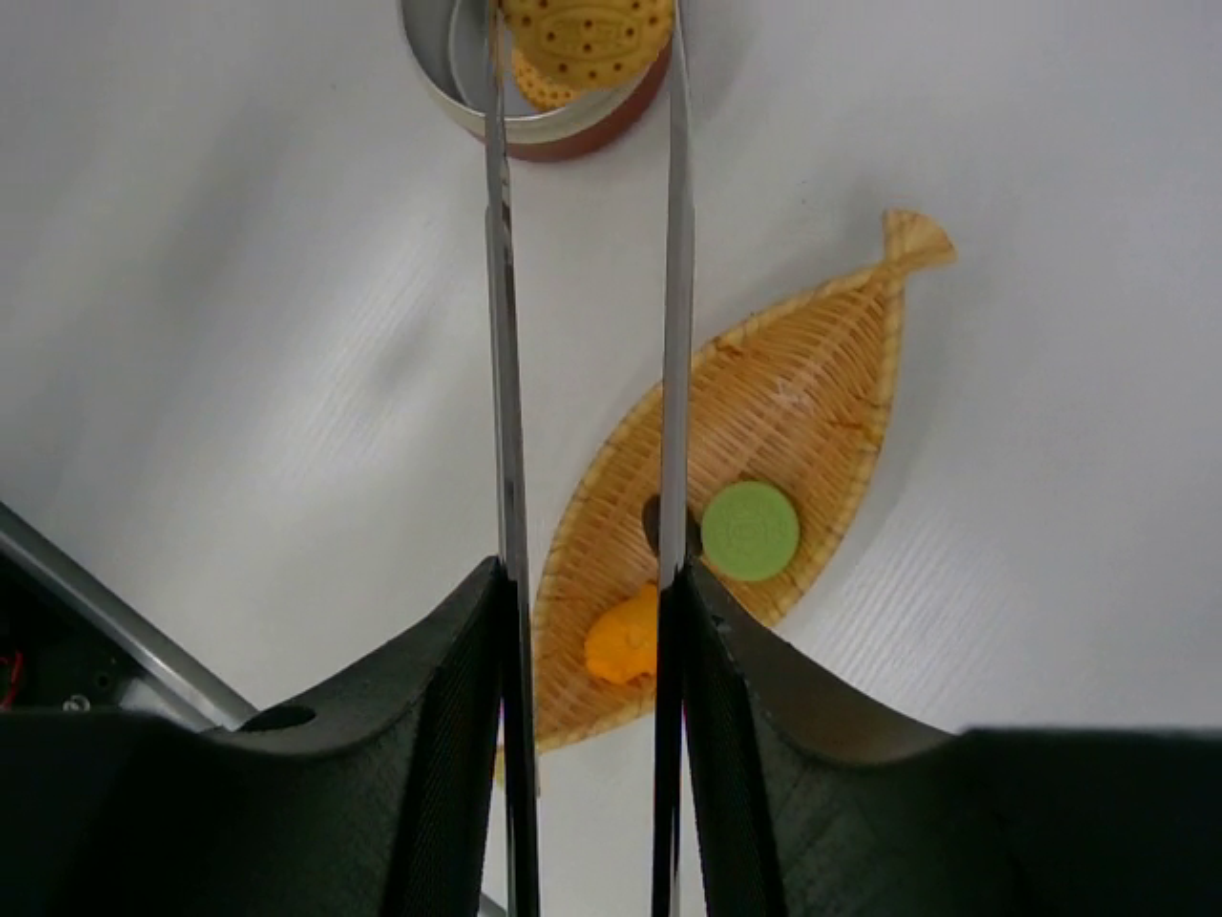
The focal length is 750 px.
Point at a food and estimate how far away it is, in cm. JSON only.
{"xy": [583, 42], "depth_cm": 15.2}
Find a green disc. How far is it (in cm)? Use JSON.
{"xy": [749, 526], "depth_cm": 33.1}
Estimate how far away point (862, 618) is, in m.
0.34
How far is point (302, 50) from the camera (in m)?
0.37
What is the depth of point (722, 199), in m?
0.34
